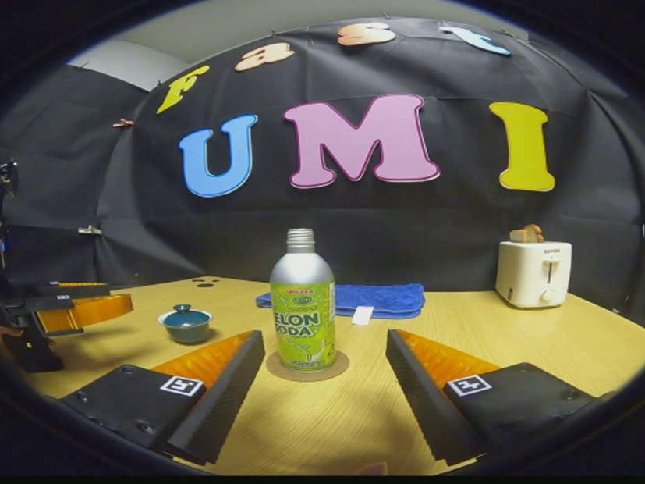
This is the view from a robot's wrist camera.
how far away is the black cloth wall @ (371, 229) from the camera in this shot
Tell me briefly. Estimated at 56.1 centimeters.
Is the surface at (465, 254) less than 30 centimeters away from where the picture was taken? nope
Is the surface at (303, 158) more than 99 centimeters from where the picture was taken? nope
